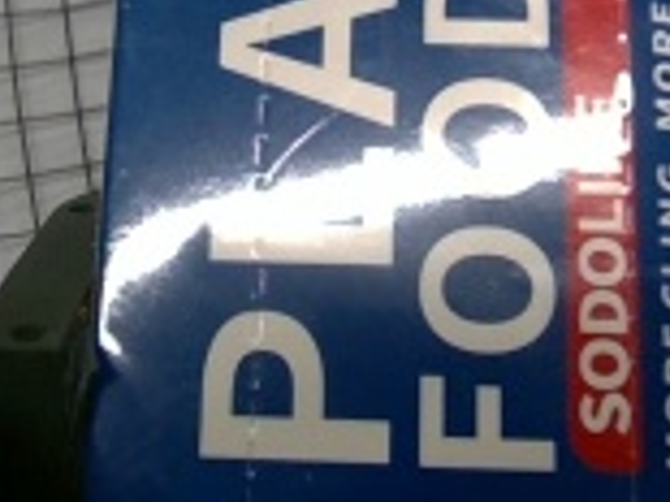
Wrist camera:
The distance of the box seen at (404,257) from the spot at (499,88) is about 0.016 metres.
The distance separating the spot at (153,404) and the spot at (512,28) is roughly 0.041 metres.
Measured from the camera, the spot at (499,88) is 0.075 metres away.
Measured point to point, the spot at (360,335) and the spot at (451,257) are 0.009 metres apart.
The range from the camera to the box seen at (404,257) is 0.073 metres.
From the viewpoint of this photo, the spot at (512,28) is 0.076 metres away.
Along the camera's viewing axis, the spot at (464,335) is 0.071 metres out.
